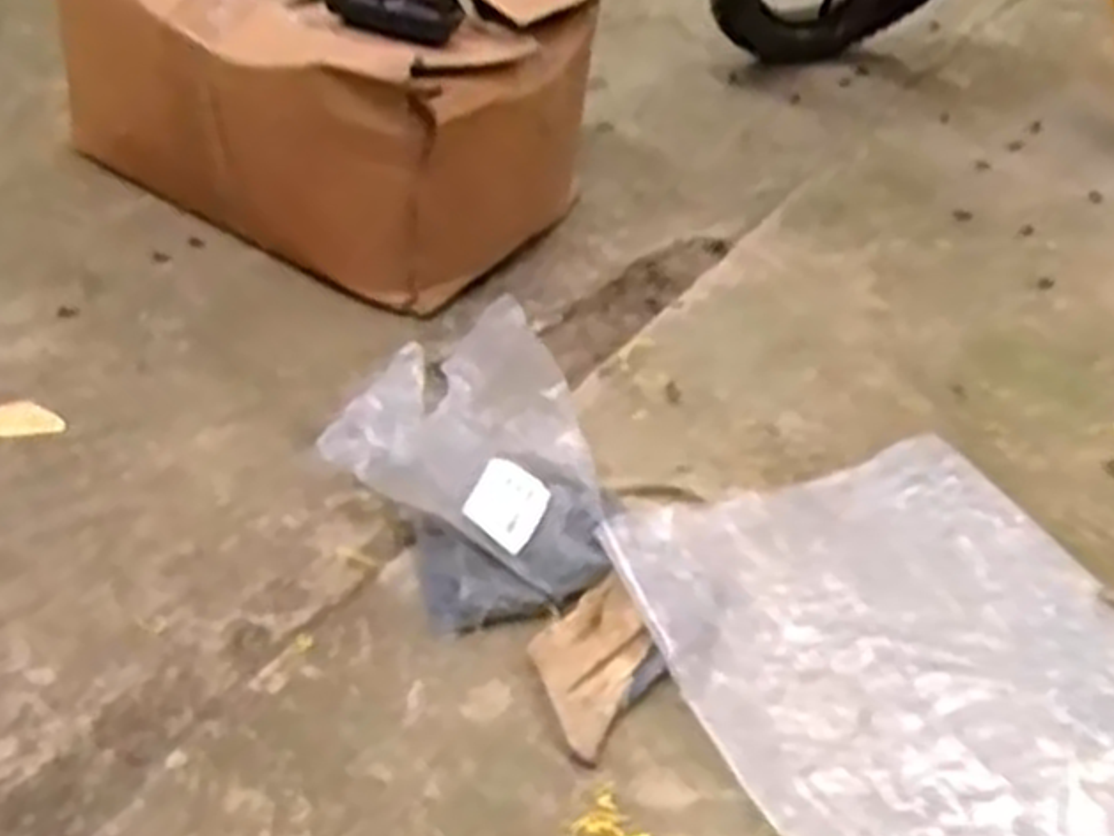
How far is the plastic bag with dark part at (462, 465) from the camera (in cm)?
96.8
